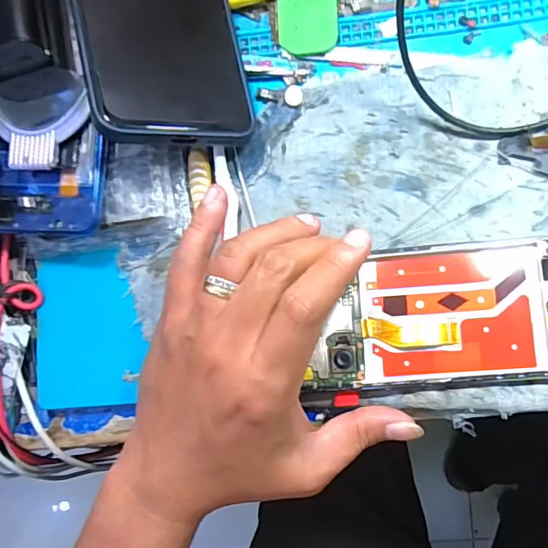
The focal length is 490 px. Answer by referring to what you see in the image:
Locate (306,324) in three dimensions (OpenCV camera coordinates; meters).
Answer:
(0.014, 0.021, 0.201)

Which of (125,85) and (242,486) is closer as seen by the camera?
(242,486)

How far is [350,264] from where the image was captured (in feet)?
0.68

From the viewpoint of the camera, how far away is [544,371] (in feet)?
0.76

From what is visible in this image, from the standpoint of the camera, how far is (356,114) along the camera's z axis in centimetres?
29.0

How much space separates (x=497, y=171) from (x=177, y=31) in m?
0.19

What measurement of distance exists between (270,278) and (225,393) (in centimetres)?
5.3

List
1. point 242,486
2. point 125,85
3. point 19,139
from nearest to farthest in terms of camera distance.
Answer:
point 242,486 → point 125,85 → point 19,139

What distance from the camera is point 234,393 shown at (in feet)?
0.69

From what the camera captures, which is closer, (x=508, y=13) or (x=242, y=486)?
(x=242, y=486)

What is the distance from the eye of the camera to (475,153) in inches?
10.65

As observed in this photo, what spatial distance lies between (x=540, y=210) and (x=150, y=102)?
0.687 feet

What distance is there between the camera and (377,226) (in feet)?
0.90

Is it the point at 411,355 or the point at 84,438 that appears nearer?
the point at 411,355

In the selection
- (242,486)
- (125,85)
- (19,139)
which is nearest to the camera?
(242,486)

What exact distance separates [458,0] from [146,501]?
0.32 metres

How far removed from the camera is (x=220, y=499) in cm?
23.8

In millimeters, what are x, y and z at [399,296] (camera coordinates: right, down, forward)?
(69, 13, 261)

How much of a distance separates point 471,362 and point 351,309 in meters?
0.07

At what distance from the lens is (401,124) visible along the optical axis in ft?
0.93

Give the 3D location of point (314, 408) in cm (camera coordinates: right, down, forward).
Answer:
(2.4, 7.6, 27.1)

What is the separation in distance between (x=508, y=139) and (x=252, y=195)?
14.6 cm

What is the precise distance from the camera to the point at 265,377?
20.6 cm
